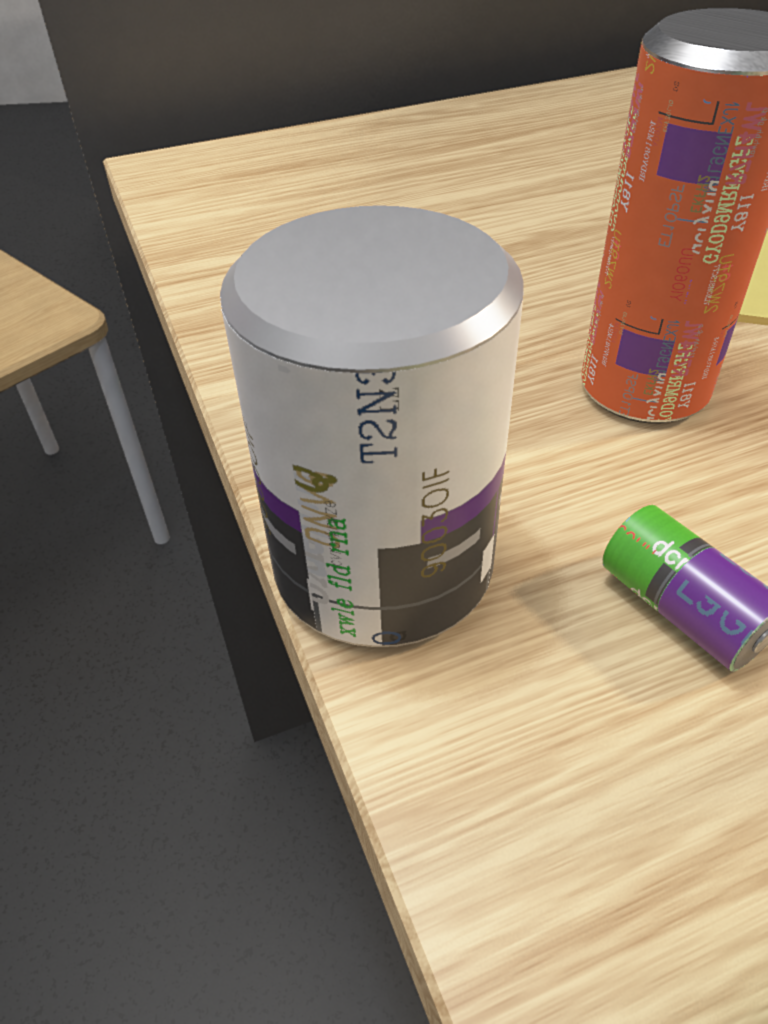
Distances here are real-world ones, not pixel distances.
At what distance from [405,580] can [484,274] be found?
84 millimetres

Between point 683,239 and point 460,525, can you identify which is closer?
point 460,525

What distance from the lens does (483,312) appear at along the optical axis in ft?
0.58

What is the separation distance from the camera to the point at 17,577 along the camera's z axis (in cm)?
140.4

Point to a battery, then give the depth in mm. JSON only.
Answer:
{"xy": [691, 585], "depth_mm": 231}

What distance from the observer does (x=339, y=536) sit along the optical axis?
0.681 ft

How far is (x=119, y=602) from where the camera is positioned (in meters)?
1.36

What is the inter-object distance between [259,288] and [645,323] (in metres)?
0.16

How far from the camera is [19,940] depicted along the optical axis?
3.236 feet

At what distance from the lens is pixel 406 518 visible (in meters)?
0.20

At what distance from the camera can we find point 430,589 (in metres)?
0.23

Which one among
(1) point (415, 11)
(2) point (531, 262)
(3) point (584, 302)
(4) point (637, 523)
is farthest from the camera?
(1) point (415, 11)

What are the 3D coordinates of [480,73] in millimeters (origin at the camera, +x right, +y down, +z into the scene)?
(77, -351, 633)

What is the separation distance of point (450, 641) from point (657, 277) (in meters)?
0.14

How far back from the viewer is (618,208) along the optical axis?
274mm

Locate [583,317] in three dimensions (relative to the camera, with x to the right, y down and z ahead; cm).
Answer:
(9.4, -9.2, 37.4)

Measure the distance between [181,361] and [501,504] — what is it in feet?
0.56

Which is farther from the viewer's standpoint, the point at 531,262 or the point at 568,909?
the point at 531,262
